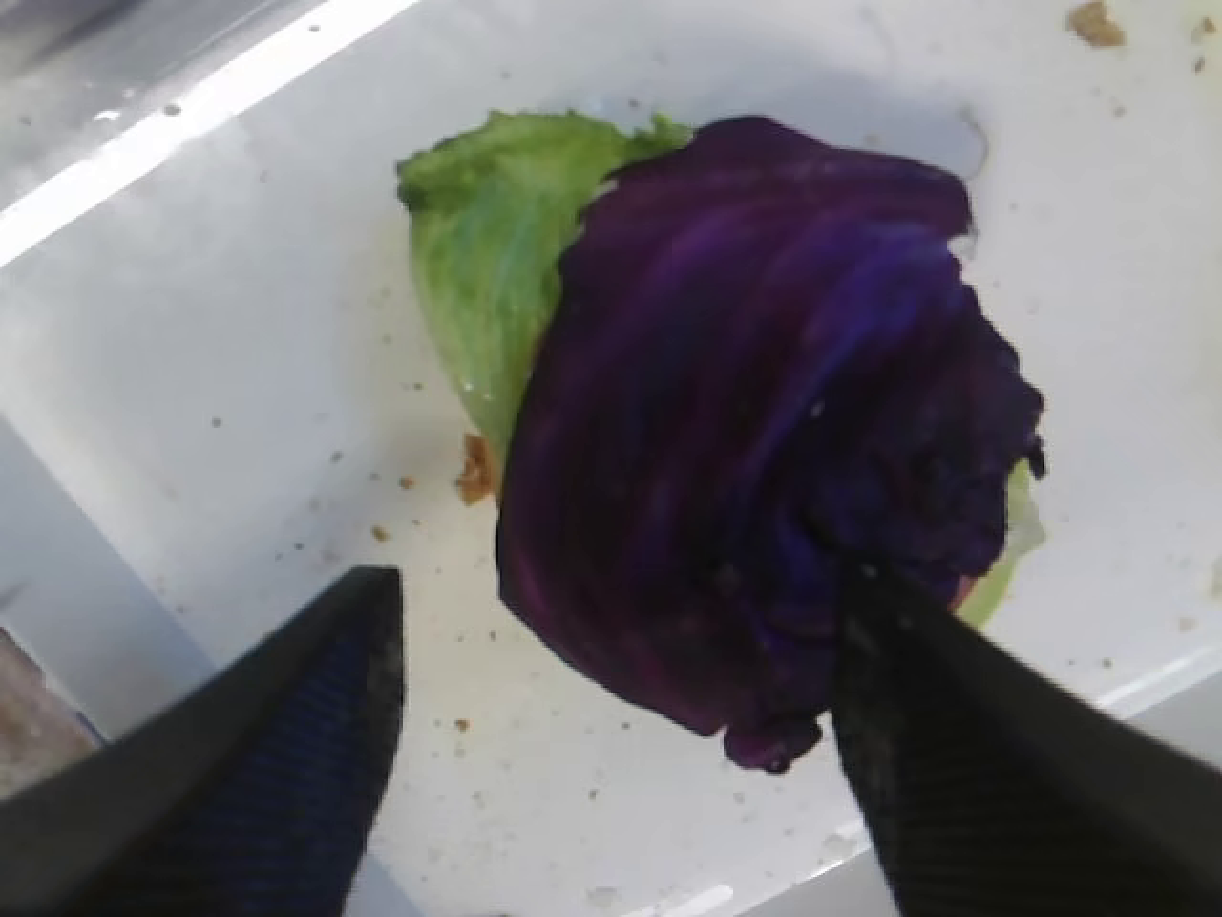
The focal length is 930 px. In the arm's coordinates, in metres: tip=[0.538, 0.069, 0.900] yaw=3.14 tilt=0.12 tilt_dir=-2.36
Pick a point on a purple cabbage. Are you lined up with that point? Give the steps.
Purple cabbage: pixel (764, 430)
Spot straight below the gripper: (610, 580)
Error right in the picture ≈ 0.021 m
Error up in the picture ≈ 0.022 m
Picture right, in the arm's axes = (cos(yaw), sin(yaw)) = (cos(3.14), sin(3.14)) = (-1.000, 0.002)
Picture up, in the arm's axes = (-sin(yaw), cos(yaw)) = (-0.002, -1.000)
Move = error right × picture right + error up × picture up = 0.021 × (-1.000, 0.002) + 0.022 × (-0.002, -1.000) = (-0.021, -0.022) m
Target = tip + move = (0.538, 0.069) + (-0.021, -0.022) = (0.517, 0.047) m
Length of the move = √((-0.021)² + (-0.022)²) = 0.030 m
Lined up (within 0.02 m)? 0.030 ≥ 0.02, so no
